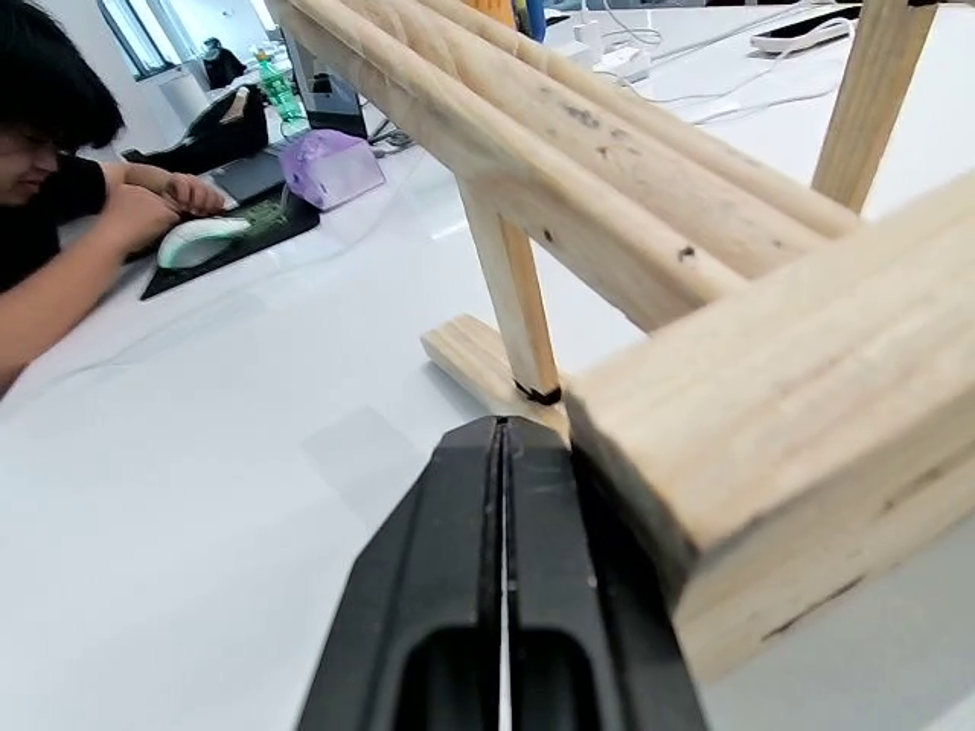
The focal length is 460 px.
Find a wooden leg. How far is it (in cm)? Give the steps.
Pixel: (891, 34)
Edge pixels: (842, 90), (900, 109)
Apparent size = sqrt((900 - 842)**2 + (109 - 90)**2) = 61 px
Real size ~ 1.8 cm
Distance = focal length * real size / apparent size = 460 * 1.8 / 61 = 13.6 cm
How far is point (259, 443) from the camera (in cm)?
29.0
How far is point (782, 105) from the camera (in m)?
0.446
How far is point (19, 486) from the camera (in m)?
0.331
